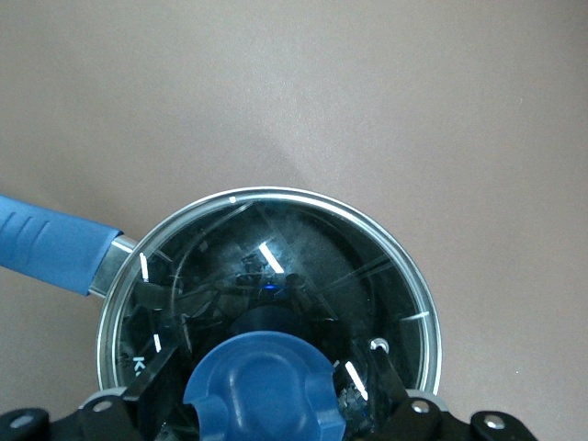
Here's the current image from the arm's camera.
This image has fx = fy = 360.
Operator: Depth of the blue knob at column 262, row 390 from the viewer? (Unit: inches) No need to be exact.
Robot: 5 in.
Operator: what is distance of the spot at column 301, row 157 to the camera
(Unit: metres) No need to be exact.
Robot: 0.26 m, roughly.
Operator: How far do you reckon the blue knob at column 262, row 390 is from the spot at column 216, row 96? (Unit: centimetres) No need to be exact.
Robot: Roughly 20 cm.
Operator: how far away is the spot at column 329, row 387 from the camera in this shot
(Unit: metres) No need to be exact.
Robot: Around 0.13 m.
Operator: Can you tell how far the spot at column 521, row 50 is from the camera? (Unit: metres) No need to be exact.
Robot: Estimated at 0.26 m.
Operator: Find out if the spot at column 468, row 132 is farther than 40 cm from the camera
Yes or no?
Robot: No
